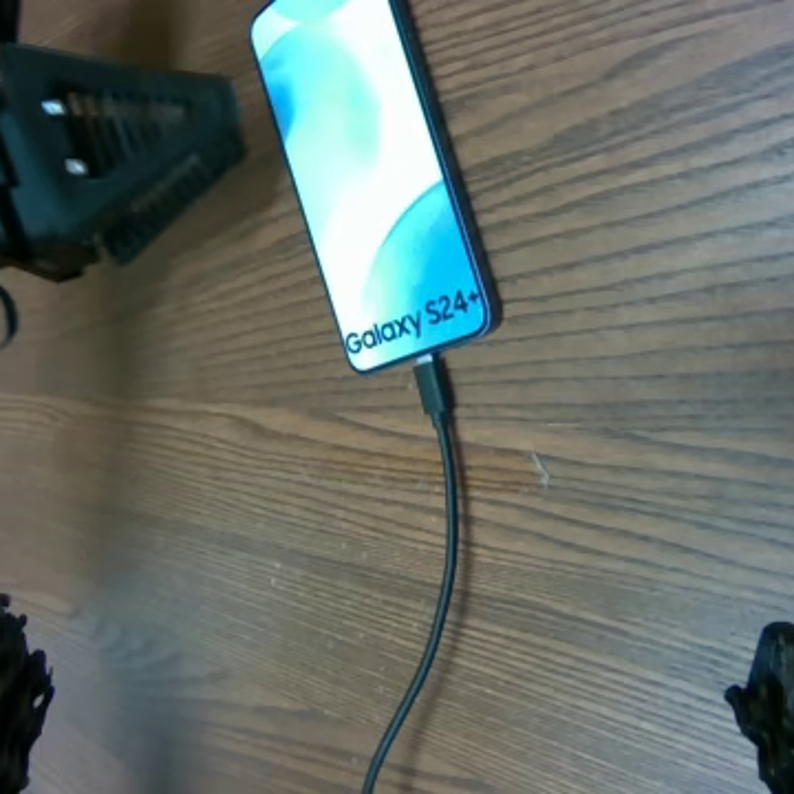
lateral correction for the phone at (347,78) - left
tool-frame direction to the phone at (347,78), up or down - up
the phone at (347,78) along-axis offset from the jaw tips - 23 centimeters
